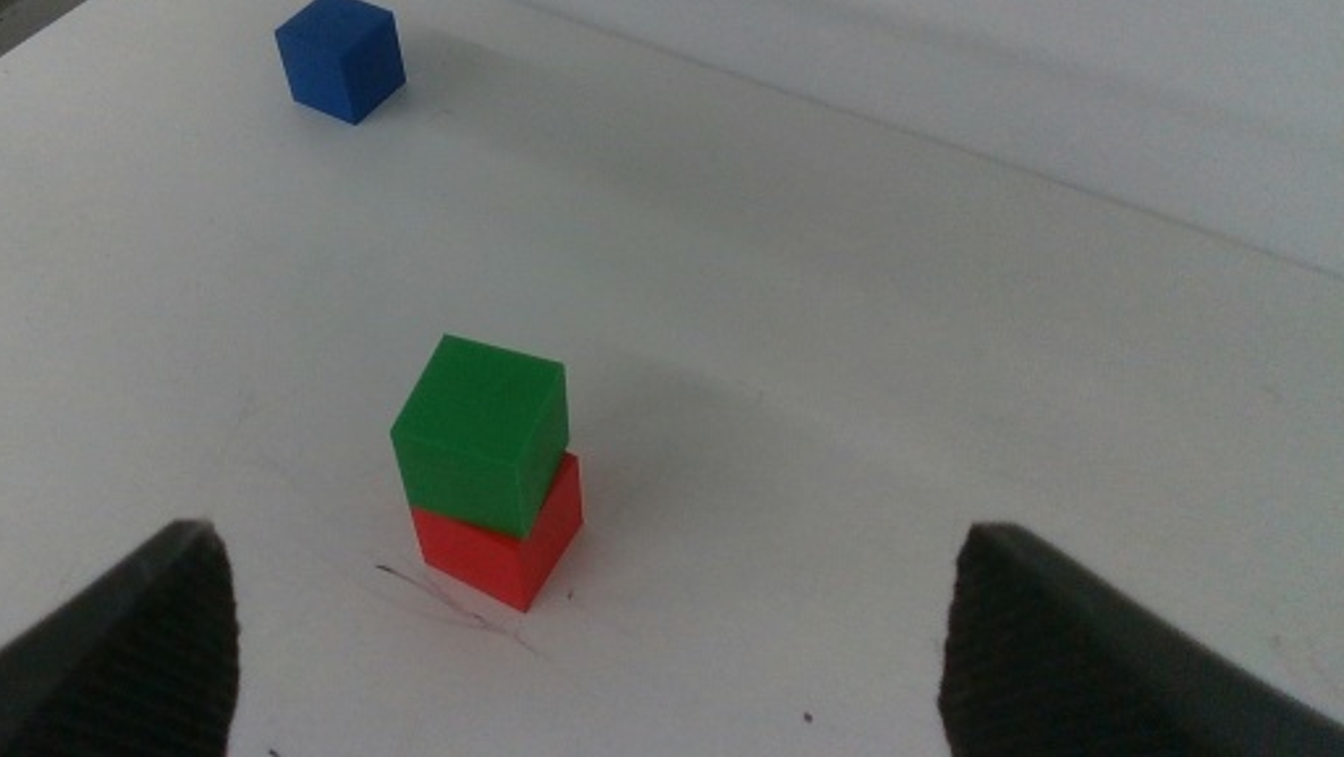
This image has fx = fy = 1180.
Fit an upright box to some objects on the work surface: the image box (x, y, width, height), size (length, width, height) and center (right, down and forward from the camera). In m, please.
- red cube: [411, 453, 171, 157]; [0.068, 0.033, 0.052]; [-0.066, 0.069, 0.475] m

